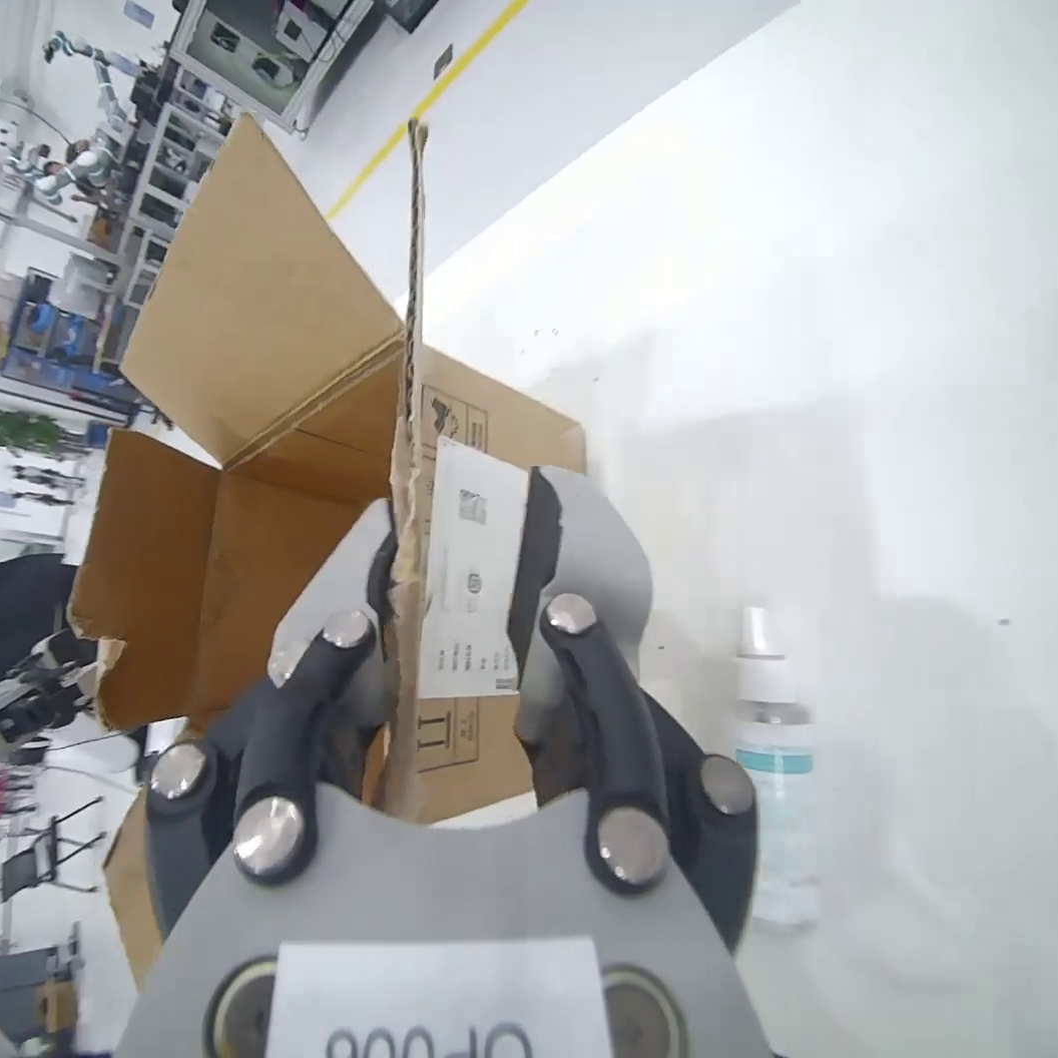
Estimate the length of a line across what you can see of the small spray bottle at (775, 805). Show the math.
Actual size ≈ 13.0 cm
Endpoints: (769, 630), (780, 928)
Apparent size = √((780 − 769)² + (928 − 630)²) = 298 px
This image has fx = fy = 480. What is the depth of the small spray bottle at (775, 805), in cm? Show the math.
Distance = focal length × actual size / apparent size = 480 × 13.0 / 298 = 20.9 cm
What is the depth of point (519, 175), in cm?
143.9
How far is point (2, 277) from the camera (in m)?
4.503
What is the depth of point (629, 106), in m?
1.162
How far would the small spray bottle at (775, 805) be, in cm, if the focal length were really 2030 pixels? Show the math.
Distance = focal length × actual size / apparent size = 2030 × 13.0 / 298 = 88.6 cm
